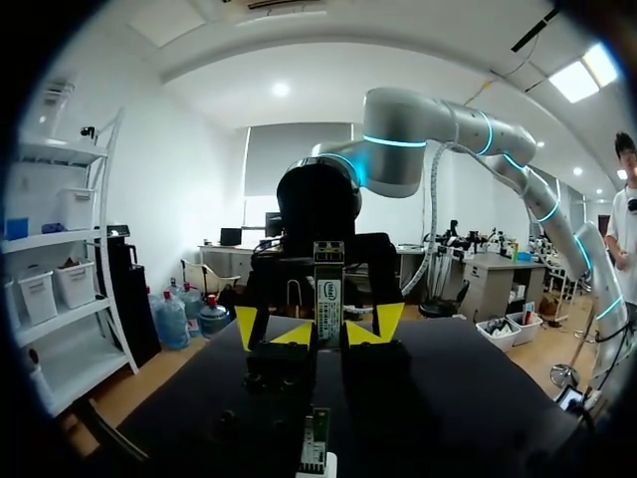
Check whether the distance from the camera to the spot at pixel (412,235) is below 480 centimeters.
Yes

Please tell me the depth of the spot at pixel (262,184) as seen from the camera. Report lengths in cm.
Depth: 291.2 centimeters.

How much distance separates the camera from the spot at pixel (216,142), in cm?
The spot at pixel (216,142) sits about 249.5 centimeters away.

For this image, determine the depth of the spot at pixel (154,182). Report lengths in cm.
Roughly 150.3 centimeters from the viewpoint.

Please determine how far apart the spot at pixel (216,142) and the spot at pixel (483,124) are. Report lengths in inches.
Best guess: 126.2 inches.

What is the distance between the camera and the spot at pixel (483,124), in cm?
It's roughly 25.5 centimeters from the lens.

